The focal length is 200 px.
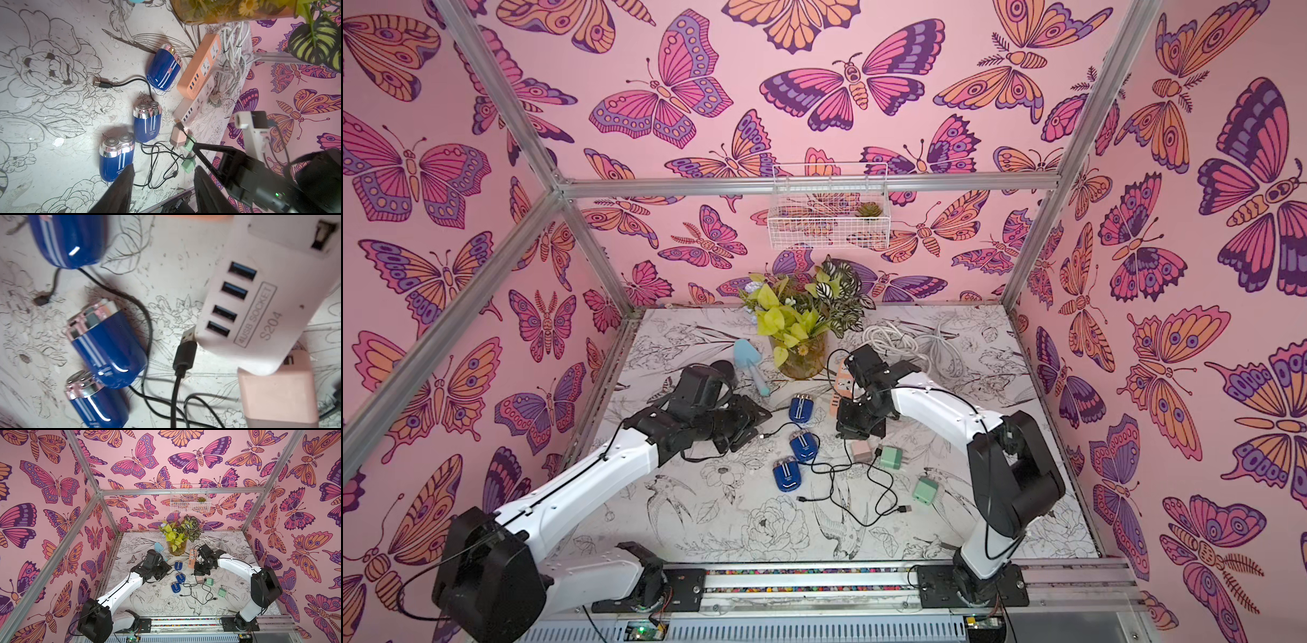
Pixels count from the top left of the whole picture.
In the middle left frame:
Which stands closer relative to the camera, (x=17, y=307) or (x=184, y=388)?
(x=184, y=388)

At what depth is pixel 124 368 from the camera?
0.536 ft

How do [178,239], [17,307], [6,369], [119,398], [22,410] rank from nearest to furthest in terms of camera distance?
[178,239], [119,398], [17,307], [6,369], [22,410]

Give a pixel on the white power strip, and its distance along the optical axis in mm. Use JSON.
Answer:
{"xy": [280, 287], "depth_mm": 95}

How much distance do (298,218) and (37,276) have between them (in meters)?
0.229

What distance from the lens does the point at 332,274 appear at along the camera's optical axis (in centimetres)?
8.8

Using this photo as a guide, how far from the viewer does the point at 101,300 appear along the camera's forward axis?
16.4cm

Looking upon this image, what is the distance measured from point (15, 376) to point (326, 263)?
412 millimetres

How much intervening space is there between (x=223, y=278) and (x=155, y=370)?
0.113 meters

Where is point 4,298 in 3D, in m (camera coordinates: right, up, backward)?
(-0.204, 0.025, -0.258)

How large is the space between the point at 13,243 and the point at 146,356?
0.573ft

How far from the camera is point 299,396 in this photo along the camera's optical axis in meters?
0.113

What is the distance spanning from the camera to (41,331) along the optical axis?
24.8 cm

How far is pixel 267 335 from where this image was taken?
0.343 ft

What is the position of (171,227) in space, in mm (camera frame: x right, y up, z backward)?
(1, 57, -139)

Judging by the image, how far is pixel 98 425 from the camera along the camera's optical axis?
0.674 ft

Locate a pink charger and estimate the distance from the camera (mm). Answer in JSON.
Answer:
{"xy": [280, 403], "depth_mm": 119}

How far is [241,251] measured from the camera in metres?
0.098

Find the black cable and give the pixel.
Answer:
[174,406]

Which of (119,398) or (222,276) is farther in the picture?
(119,398)
